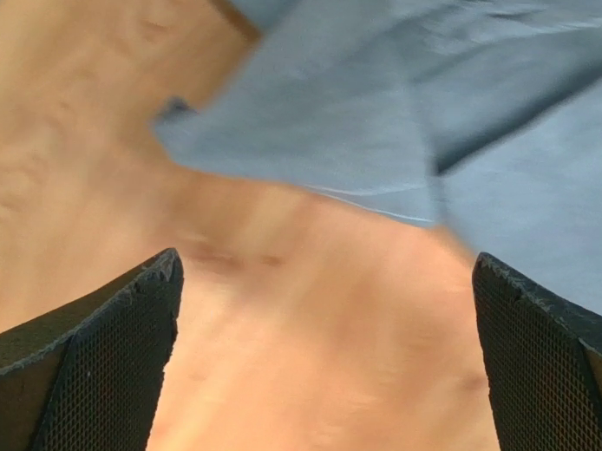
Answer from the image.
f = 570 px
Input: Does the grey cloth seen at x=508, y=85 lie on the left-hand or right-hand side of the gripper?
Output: Right
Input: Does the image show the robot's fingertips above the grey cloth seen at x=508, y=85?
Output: No
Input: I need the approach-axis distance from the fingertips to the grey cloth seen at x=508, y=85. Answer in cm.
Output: 14.7cm
